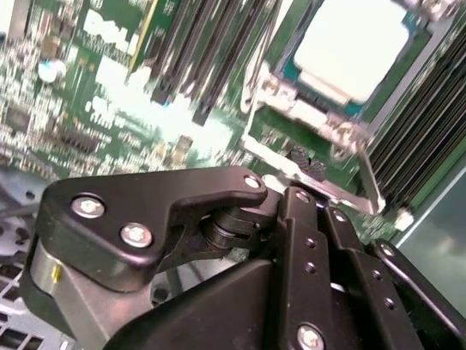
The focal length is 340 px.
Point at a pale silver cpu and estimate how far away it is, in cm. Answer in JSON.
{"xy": [351, 46], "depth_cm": 15.7}
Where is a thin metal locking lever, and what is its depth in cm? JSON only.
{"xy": [371, 178], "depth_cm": 18.8}
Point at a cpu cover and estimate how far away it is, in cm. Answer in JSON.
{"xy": [287, 96], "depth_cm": 17.0}
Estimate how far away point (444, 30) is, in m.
0.161
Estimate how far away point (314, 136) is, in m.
0.185
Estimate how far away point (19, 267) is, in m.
0.212
